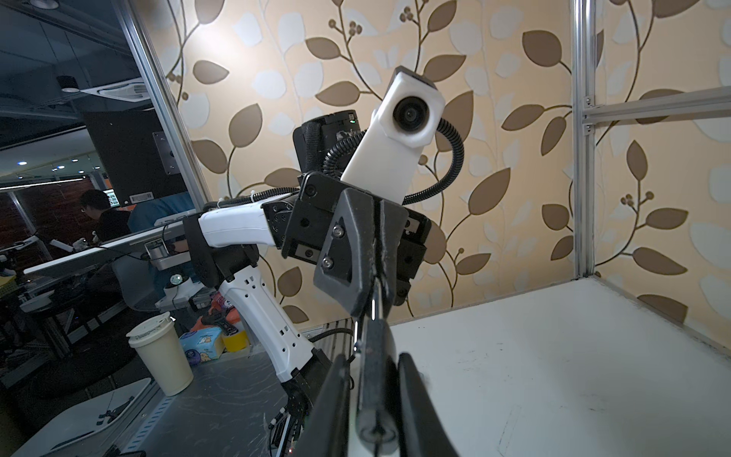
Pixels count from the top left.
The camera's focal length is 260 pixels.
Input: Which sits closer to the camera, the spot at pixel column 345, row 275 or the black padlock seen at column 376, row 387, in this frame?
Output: black padlock seen at column 376, row 387
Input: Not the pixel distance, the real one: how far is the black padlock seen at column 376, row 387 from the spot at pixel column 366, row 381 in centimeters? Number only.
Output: 0.4
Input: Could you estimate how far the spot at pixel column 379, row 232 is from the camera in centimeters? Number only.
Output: 14.7
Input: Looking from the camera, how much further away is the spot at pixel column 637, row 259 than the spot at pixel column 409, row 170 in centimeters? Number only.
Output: 44.5
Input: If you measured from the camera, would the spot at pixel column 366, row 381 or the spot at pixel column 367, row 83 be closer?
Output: spot at pixel column 366, row 381
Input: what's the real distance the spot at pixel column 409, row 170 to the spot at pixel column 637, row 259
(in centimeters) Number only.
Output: 77.0
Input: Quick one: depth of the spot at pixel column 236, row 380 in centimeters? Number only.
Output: 67.3
